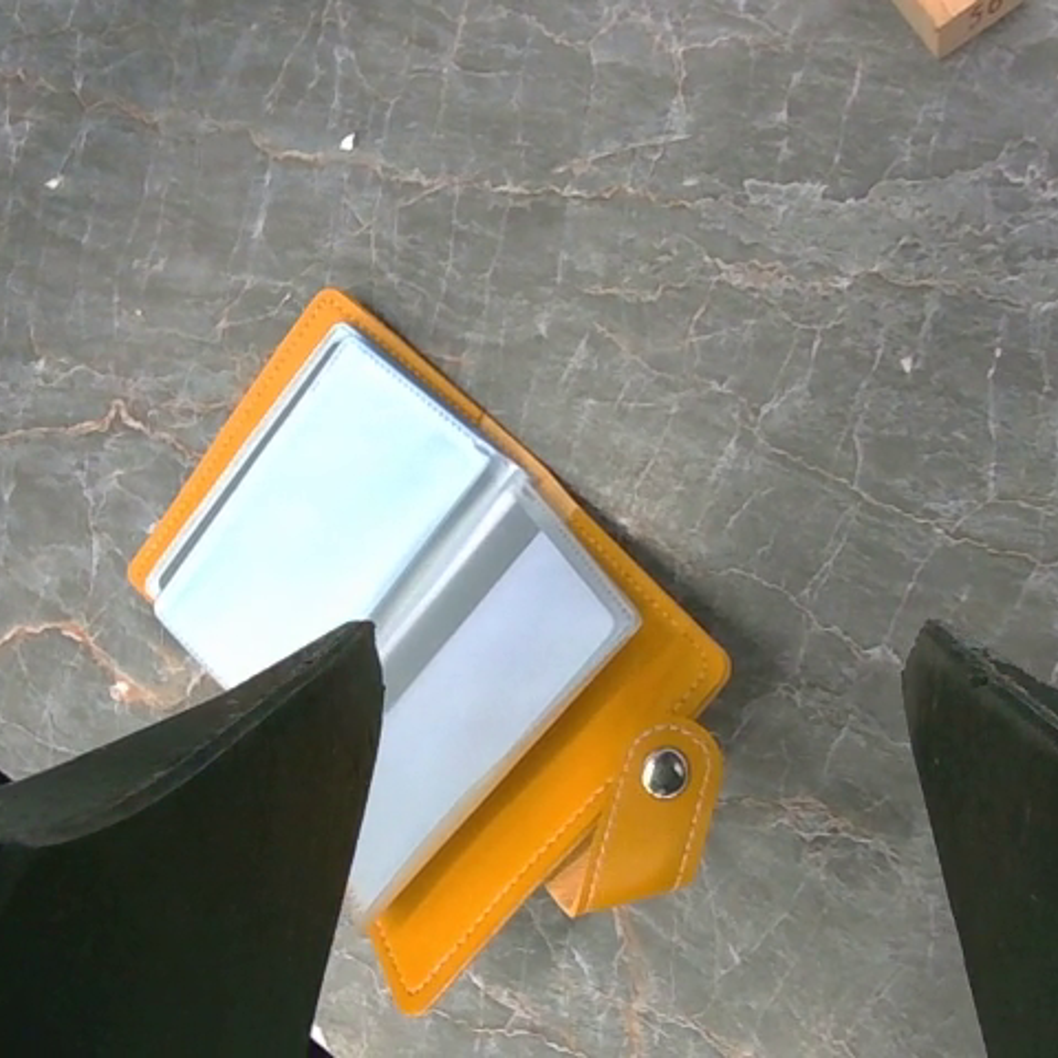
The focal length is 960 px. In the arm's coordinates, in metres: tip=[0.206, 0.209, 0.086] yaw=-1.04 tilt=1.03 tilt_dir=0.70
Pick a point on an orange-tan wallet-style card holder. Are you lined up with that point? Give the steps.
Orange-tan wallet-style card holder: pixel (589, 821)
Spot straight below the gripper: (716, 641)
Error right in the image ≈ -0.025 m
Error up in the image ≈ -0.037 m
Image right, in the arm's axes = (cos(yaw), sin(yaw)) = (cos(-1.04), sin(-1.04)) = (0.506, -0.862)
Image up, in the arm's axes = (-sin(yaw), cos(yaw)) = (0.862, 0.506)
Move = error right × image right + error up × image up = -0.025 × (0.506, -0.862) + (-0.037) × (0.862, 0.506) = (-0.045, 0.003) m
Target = tip + move = (0.206, 0.209) + (-0.045, 0.003) = (0.161, 0.212) m
Distance to move = √((-0.045)² + 0.003²) = 0.045 m
Lined up (within 0.02 m)? 0.045 ≥ 0.02, so no
